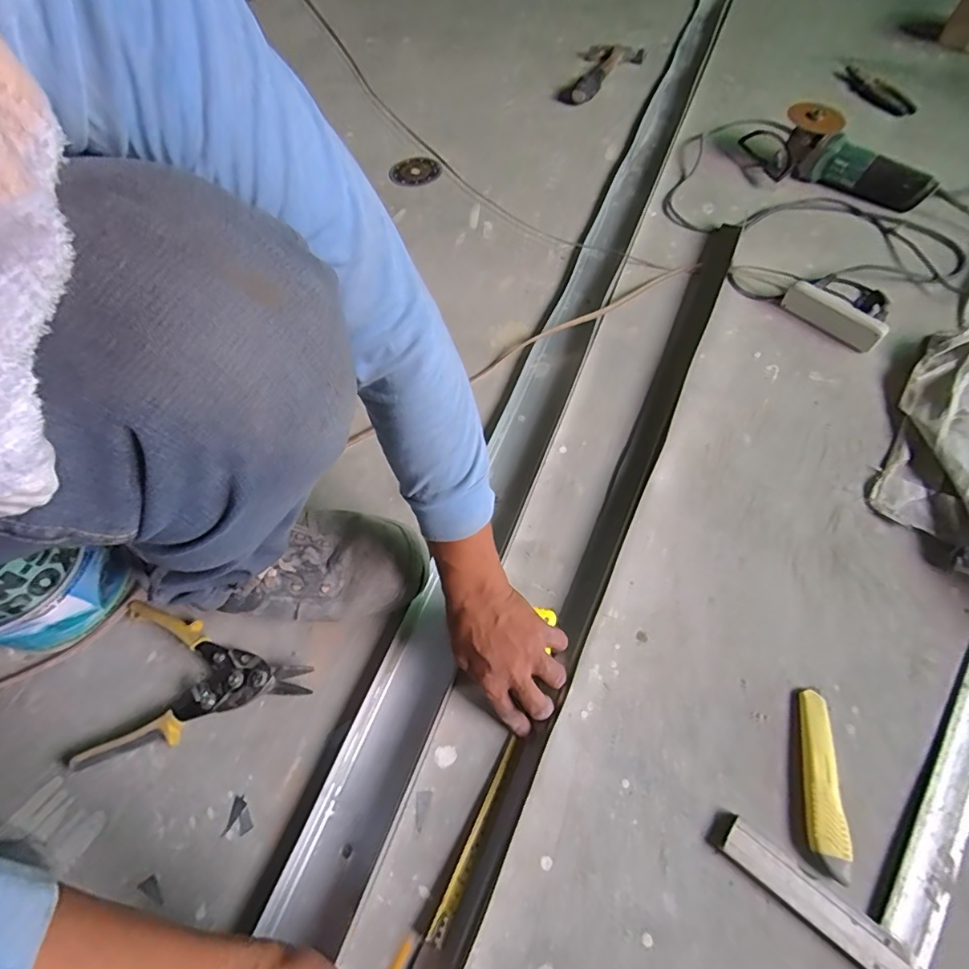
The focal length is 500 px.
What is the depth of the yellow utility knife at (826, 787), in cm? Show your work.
Edges: (805, 688), (841, 884)
Real size across the view ≈ 18.6 cm
Size in pixels = √((841 - 805)² + (884 - 688)²) = 199 px
Distance = focal length · real size / size in pixels = 500 · 18.6 / 199 = 46.7 cm
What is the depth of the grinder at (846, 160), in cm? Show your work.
Edges: (739, 138), (938, 188)
Real size across the view ≈ 40.3 cm
Size in pixels = √((938 - 739)² + (188 - 138)²) = 205 px
Distance = focal length · real size / size in pixels = 500 · 40.3 / 205 = 98.3 cm
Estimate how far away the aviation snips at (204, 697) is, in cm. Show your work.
Edges: (128, 615), (308, 688)
Real size across the view ≈ 20.5 cm
Size in pixels = √((308 - 128)² + (688 - 615)²) = 194 px
Distance = focal length · real size / size in pixels = 500 · 20.5 / 194 = 52.8 cm
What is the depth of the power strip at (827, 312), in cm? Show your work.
Edges: (796, 281), (886, 333)
Real size across the view ≈ 16.3 cm
Size in pixels = √((886 - 796)² + (333 - 281)²) = 104 px
Distance = focal length · real size / size in pixels = 500 · 16.3 / 104 = 78.4 cm
